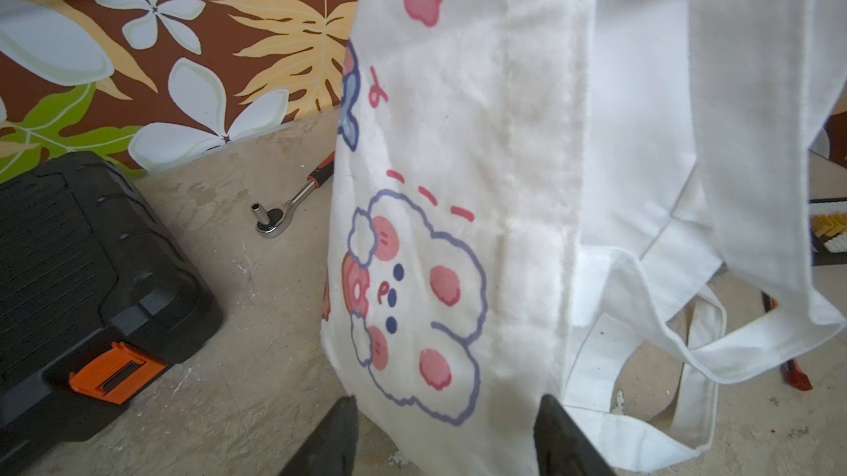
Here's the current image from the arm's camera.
Input: How do I reposition the tool tip sideways and up or down so it's aimed at the pouch at 441,120?
Output: 0.3cm to the left and 6.9cm up to line up with the pouch at 441,120.
Input: The straps at 693,414: nearer than 50cm to the end effector's fingertips? (yes/no)
Output: yes
Input: Is the pouch at 441,120 still farther away than 11cm along the line the tool tip is pointing? (yes/no)
Output: no
